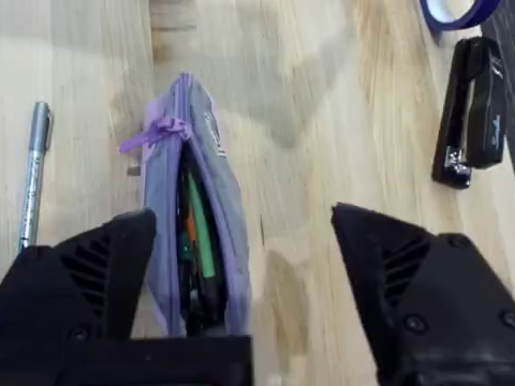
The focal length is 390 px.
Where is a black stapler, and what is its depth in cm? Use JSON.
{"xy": [469, 149], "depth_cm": 39.9}
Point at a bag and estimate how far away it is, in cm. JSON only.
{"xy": [184, 150], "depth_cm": 28.0}
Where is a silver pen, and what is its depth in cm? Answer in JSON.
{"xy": [42, 119], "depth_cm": 34.2}
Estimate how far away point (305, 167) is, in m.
0.40
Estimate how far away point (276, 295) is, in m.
0.37
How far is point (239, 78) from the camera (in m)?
0.40
